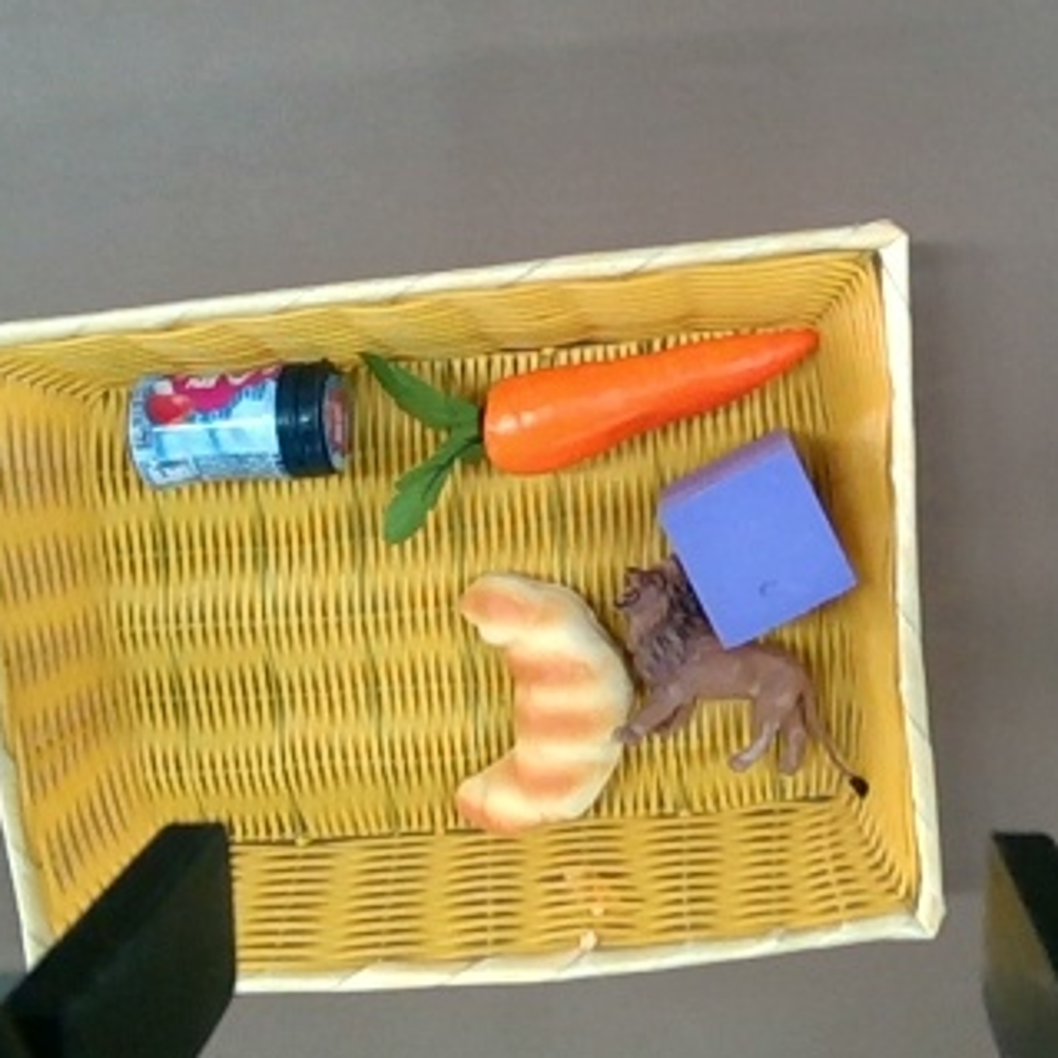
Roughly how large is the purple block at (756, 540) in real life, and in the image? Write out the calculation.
True size ≈ 6.9 cm
Edges: (716, 461), (795, 618)
Apparent size = √((795 - 716)² + (618 - 461)²) = 176 px
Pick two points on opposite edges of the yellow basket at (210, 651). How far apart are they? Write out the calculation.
True size ≈ 29.1 cm
Edges: (405, 280), (484, 978)
Apparent size = √((484 - 405)² + (978 - 280)²) = 702 px
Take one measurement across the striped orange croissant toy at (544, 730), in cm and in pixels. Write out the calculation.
True size ≈ 10.4 cm
Edges: (541, 822), (549, 583)
Apparent size = √((549 - 541)² + (822 - 583)²) = 239 px
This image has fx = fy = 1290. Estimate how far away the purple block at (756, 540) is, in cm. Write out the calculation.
Distance from the camera = focal length · true size / apparent size = 1290 · 6.9 / 176 = 50.6 cm
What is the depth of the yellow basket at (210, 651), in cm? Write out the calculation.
Distance from the camera = focal length · true size / apparent size = 1290 · 29.1 / 702 = 53.5 cm
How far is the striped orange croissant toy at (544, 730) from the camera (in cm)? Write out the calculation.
Distance from the camera = focal length · true size / apparent size = 1290 · 10.4 / 239 = 56.1 cm
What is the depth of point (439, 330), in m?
0.53
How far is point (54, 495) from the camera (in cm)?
55.1
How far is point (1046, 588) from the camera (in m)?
0.57
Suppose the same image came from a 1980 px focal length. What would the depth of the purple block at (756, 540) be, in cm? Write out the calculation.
Distance from the camera = focal length · true size / apparent size = 1980 · 6.9 / 176 = 77.6 cm
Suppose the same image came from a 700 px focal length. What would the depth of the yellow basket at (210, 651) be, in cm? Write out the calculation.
Distance from the camera = focal length · true size / apparent size = 700 · 29.1 / 702 = 29.0 cm
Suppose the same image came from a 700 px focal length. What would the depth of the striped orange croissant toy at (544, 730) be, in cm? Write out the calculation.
Distance from the camera = focal length · true size / apparent size = 700 · 10.4 / 239 = 30.5 cm
